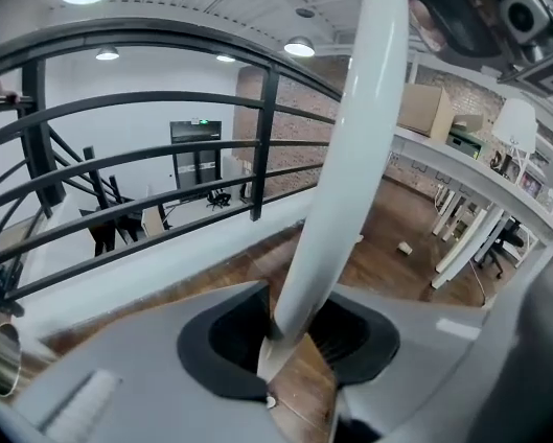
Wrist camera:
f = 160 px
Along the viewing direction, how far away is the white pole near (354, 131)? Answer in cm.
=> 6 cm
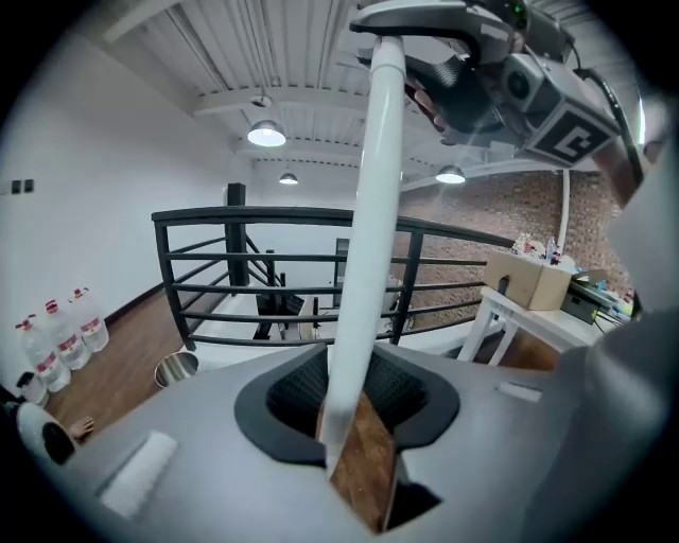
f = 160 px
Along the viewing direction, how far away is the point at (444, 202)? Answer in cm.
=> 396 cm
